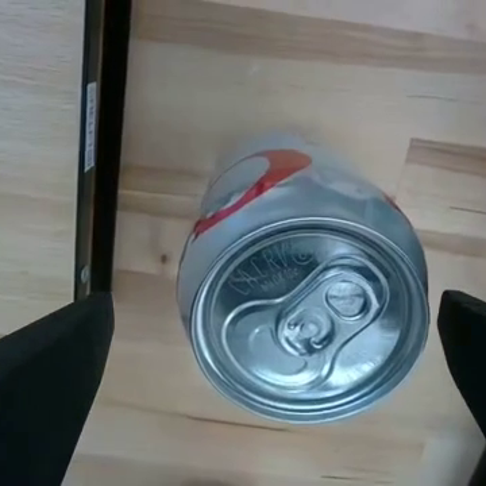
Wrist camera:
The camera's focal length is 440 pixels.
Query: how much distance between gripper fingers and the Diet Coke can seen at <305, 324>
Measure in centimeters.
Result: 0.8
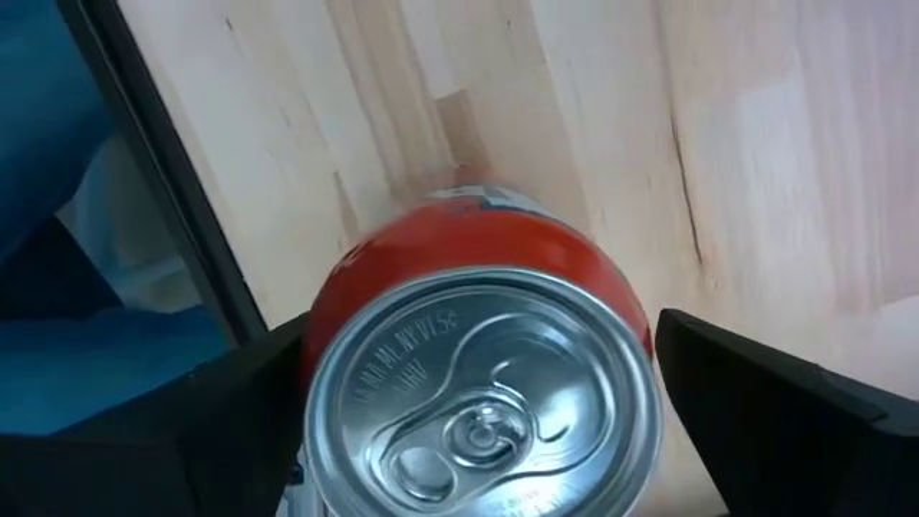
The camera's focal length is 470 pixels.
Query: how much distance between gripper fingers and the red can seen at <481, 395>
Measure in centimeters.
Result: 3.3
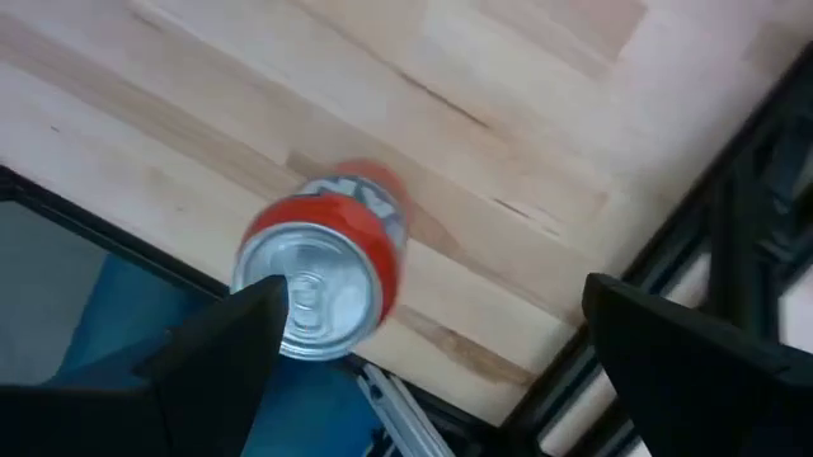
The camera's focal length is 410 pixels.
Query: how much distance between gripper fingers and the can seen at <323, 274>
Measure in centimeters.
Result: 5.7
